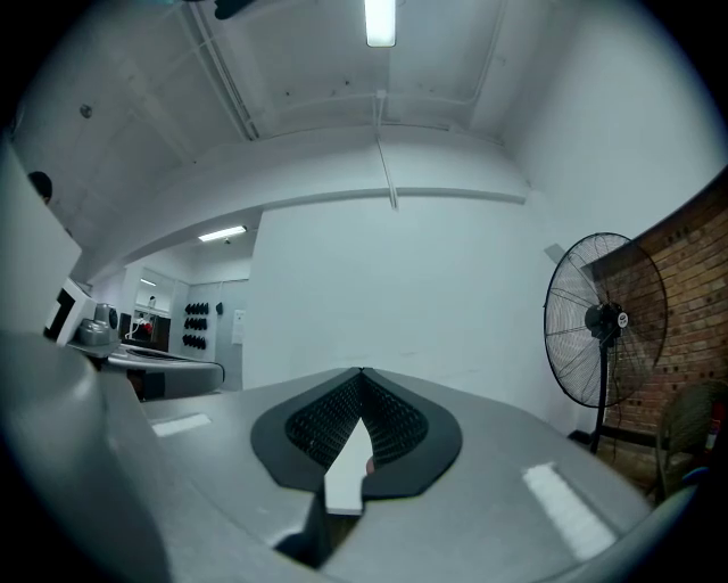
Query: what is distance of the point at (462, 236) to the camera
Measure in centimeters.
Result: 106.3 cm.
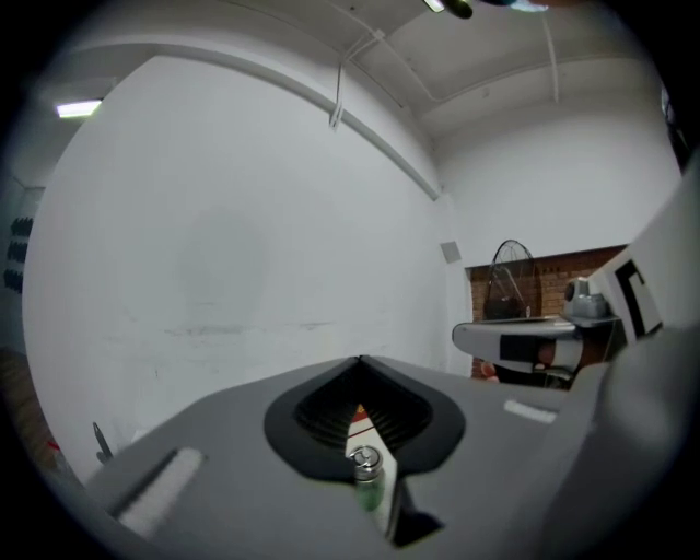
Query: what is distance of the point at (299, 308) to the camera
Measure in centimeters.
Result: 50.4 cm.
